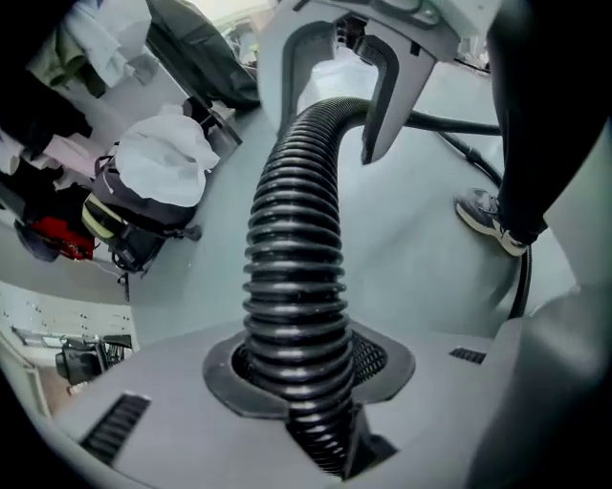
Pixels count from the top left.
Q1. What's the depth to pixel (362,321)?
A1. The depth is 28.2cm.

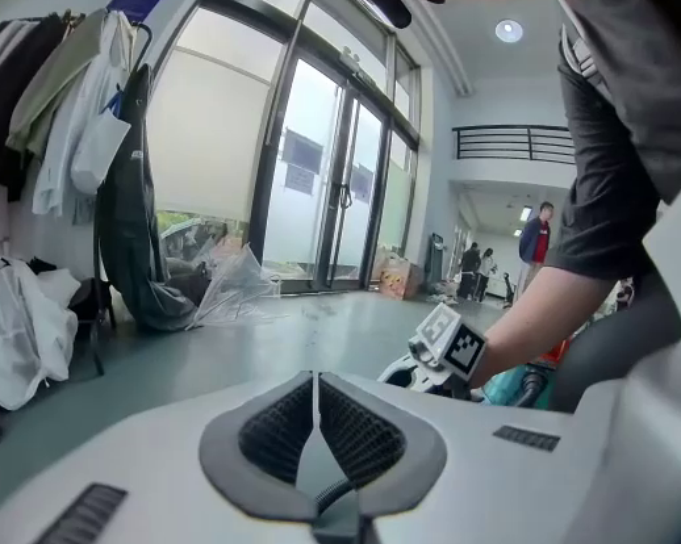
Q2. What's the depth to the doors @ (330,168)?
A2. The depth is 191.6cm.

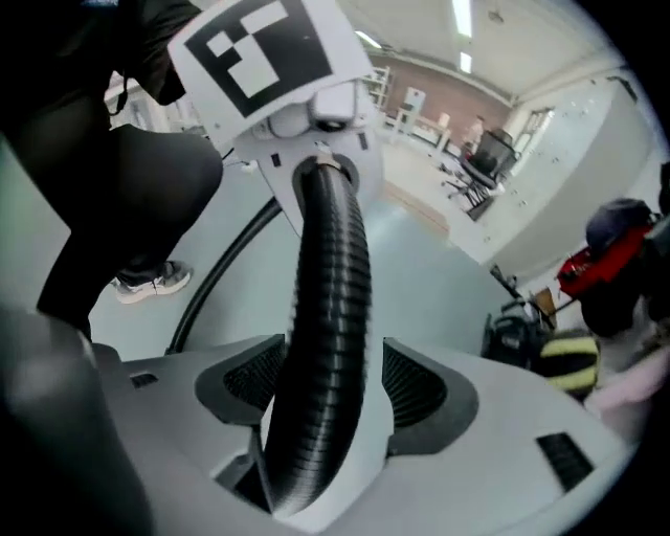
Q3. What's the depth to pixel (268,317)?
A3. The depth is 43.4cm.

